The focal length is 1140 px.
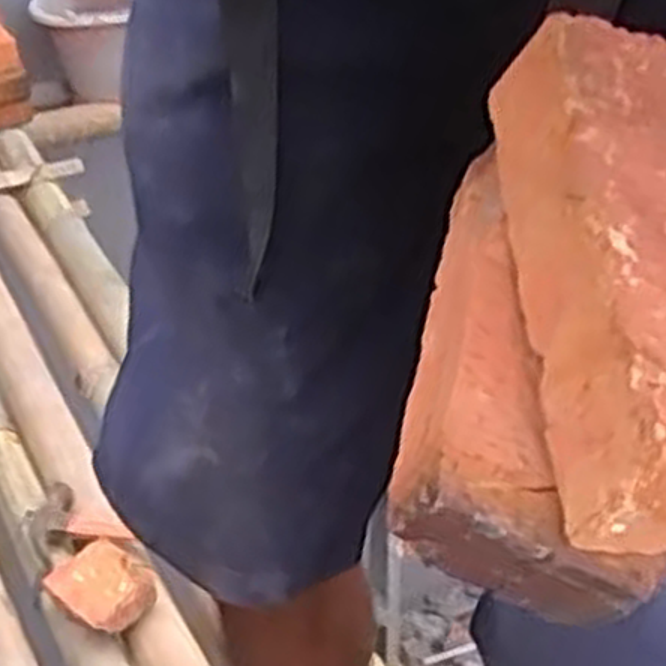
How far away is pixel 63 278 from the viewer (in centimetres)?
147.4

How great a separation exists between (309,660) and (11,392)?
2.487 ft

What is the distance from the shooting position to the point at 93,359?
138.6cm

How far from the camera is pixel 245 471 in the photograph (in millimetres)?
556

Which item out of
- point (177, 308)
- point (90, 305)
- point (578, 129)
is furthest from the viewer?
point (90, 305)

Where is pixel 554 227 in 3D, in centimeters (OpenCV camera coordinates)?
(6.5, -3.1, 34.7)

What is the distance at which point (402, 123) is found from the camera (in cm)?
54.1

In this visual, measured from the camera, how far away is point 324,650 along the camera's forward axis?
25.85 inches

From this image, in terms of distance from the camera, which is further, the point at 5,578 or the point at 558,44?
the point at 5,578

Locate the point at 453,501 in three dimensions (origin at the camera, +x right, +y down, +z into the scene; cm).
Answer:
(3.4, 4.8, 32.6)

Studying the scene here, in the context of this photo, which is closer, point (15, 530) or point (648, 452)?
point (648, 452)

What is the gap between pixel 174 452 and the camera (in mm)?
573

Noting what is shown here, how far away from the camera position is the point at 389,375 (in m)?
0.571

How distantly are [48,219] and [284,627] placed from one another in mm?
1032

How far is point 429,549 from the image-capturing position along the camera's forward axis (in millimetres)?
344

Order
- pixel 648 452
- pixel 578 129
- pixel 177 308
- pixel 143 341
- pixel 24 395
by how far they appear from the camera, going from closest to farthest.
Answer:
pixel 648 452
pixel 578 129
pixel 177 308
pixel 143 341
pixel 24 395

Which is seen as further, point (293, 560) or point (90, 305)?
point (90, 305)

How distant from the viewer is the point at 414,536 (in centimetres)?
34.1

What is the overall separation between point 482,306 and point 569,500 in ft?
0.220

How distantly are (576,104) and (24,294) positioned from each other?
46.58 inches

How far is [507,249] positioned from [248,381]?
20.5 centimetres

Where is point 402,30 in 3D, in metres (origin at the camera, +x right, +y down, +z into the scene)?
(0.031, -0.137, 0.531)

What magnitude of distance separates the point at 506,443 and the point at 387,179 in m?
0.232
